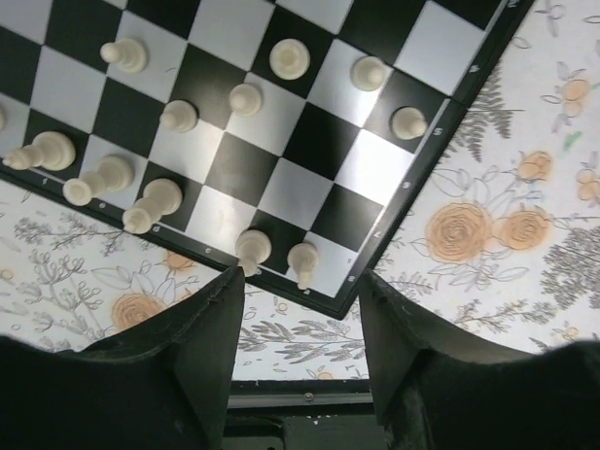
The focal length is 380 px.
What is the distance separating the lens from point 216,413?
104 millimetres

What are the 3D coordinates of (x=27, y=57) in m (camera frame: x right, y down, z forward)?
(-0.133, -0.082, 0.185)

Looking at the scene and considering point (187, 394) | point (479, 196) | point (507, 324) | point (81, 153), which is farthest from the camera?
point (507, 324)

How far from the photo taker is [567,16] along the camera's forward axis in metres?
0.19

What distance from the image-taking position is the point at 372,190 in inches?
8.12

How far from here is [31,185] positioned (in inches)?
8.17

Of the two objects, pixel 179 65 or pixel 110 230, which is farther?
pixel 110 230

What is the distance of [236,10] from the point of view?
0.18m

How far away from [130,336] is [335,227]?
0.15m

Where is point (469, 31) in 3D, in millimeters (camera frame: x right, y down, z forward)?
(80, -92, 177)

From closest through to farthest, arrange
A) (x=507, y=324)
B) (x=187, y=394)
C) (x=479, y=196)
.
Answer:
(x=187, y=394), (x=479, y=196), (x=507, y=324)

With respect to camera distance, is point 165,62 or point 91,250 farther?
point 91,250

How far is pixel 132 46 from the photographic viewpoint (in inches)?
6.99

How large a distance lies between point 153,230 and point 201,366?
0.14 metres

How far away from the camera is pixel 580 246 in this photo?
0.766ft

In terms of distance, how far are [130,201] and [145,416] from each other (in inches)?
6.73

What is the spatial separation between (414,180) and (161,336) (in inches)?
6.36

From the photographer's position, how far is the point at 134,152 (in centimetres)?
20.0

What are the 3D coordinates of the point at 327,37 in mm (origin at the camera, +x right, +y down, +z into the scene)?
(13, -89, 179)

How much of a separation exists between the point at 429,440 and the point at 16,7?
0.777 ft

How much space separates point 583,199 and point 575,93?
2.50 inches

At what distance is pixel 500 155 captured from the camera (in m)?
0.21

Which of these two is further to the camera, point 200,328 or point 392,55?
point 392,55
